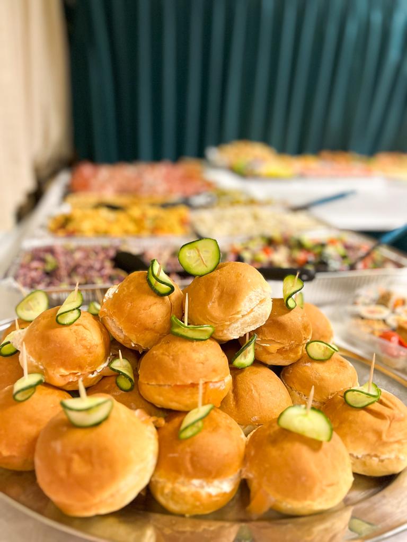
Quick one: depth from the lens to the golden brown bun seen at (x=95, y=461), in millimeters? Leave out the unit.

366

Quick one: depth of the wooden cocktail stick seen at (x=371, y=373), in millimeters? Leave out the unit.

428

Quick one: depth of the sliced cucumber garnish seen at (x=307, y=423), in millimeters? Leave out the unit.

390

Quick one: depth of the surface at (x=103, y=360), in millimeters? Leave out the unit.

445

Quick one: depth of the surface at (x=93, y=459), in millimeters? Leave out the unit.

366

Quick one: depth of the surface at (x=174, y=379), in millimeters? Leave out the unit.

408

